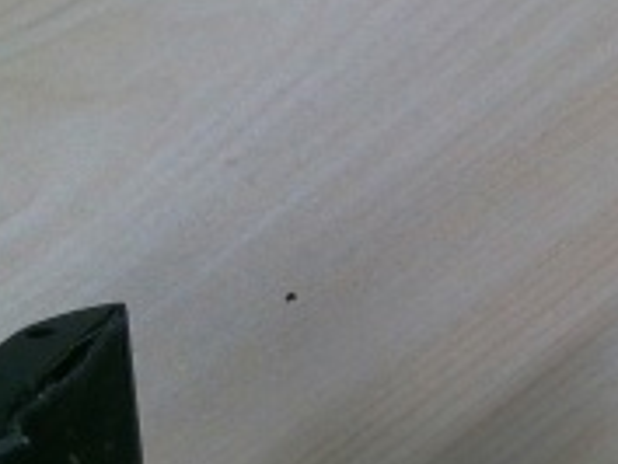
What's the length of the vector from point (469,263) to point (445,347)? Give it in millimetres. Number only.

16

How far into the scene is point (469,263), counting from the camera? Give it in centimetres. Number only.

13.6

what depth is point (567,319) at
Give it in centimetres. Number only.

13.1

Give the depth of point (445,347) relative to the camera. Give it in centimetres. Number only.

13.2

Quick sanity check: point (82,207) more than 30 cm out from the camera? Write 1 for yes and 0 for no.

0

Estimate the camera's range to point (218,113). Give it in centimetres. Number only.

14.9

